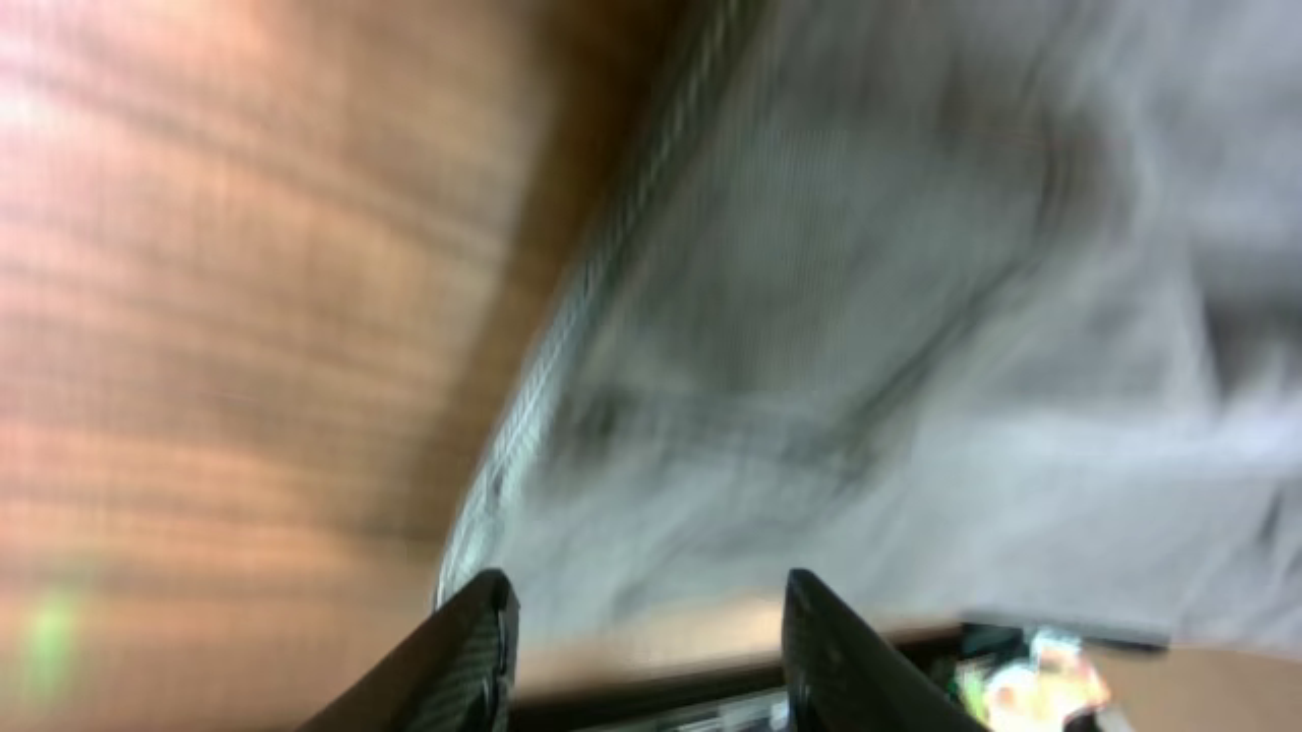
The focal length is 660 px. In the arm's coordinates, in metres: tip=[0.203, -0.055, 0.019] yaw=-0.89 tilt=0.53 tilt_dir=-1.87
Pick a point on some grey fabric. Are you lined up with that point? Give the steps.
Grey fabric: at (932, 389)
Spot straight below the gripper: (582, 404)
Offset right in the image ≈ 0.077 m
Offset up in the image ≈ -0.022 m (as if seen from straight overhead; perspective puts the point's pixel above the landing spot)
Image right, in the arm's axes = (cos(yaw), sin(yaw)) = (cos(-0.89), sin(-0.89)) = (0.629, -0.777)
Image up, in the arm's axes = (-sin(yaw), cos(yaw)) = (0.777, 0.629)
Move = offset right × image right + offset up × image up = 0.077 × (0.629, -0.777) + (-0.022) × (0.777, 0.629) = (0.031, -0.074) m
New position = tip + move = (0.203, -0.055) + (0.031, -0.074) = (0.234, -0.129) m
Distance to move = √(0.031² + (-0.074)²) = 0.080 m
Lined up (within 0.02 m)? 0.080 ≥ 0.02, so no
